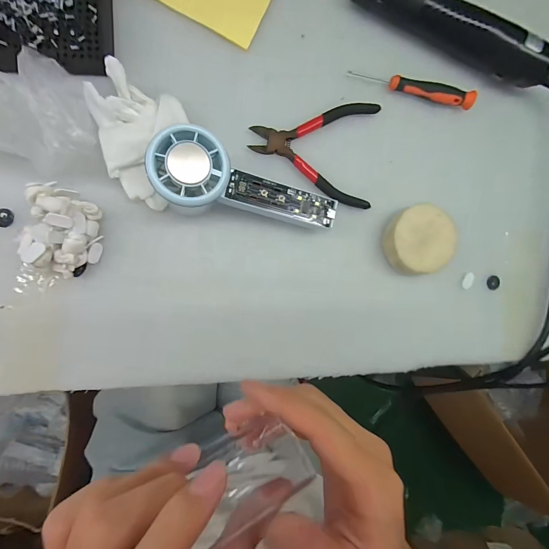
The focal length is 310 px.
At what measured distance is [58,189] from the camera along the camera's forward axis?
0.794ft

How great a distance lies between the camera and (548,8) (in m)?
0.363

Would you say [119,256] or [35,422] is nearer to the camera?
[119,256]

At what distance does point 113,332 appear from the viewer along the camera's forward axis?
0.879ft

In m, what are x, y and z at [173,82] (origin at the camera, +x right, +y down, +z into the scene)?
(-0.088, -0.166, 0.268)

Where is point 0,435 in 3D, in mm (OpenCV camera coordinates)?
(-646, 380, 732)

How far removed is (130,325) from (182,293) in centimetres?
5.2

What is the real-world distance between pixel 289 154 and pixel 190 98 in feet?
0.323

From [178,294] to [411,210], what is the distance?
0.226m

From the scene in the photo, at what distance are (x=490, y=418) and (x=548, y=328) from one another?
0.634 metres

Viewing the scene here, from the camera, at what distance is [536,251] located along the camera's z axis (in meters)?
0.329

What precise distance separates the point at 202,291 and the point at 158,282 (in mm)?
39

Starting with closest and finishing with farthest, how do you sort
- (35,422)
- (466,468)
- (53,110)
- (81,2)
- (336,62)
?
(53,110)
(81,2)
(336,62)
(35,422)
(466,468)

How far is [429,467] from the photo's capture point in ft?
4.238

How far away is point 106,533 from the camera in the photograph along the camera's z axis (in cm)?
10.4

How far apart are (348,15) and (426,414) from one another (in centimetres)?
147.9

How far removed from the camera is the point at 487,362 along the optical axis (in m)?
0.319

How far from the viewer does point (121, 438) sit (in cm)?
35.9

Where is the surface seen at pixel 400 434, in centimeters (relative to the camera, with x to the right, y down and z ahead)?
(56.2, 71.4, 138.5)

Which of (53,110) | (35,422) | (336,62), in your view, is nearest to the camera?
(53,110)

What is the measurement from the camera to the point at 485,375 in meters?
0.367

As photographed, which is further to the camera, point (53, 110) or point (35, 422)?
point (35, 422)

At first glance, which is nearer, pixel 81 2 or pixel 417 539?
pixel 81 2
